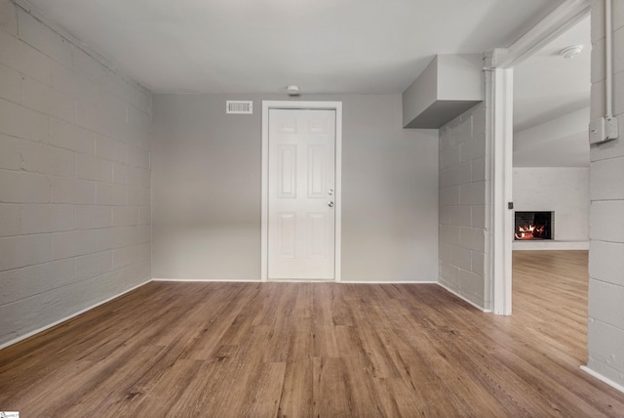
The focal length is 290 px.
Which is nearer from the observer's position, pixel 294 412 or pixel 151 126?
pixel 294 412

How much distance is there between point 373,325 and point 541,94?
3665mm

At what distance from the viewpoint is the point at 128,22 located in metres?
2.15

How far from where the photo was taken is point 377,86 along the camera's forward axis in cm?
325

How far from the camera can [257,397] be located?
136 cm

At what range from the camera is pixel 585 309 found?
253 centimetres

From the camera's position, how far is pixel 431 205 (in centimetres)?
348

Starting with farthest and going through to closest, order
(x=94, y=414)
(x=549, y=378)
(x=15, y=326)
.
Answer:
(x=15, y=326) > (x=549, y=378) > (x=94, y=414)

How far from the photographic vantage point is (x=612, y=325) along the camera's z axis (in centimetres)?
147

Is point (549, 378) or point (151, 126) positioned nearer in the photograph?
point (549, 378)

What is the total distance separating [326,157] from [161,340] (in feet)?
8.20

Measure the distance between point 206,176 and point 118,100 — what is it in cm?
114

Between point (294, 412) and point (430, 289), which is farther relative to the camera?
point (430, 289)

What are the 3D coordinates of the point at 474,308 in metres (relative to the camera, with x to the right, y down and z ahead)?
(1.47, 0.90, 2.59)

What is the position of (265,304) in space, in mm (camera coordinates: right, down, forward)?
(-434, 891, 2686)

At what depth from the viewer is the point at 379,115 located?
137 inches

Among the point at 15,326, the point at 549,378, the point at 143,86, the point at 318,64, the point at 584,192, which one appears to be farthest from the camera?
the point at 584,192

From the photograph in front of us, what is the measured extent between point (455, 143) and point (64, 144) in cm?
358

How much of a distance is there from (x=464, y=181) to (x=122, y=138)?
3541mm

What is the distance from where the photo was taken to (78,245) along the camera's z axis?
2.41 m

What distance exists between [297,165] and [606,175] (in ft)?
8.79

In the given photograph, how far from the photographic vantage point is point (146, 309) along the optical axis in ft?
8.32

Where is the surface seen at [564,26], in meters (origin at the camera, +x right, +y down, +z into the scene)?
(1.69, -1.22, 1.92)
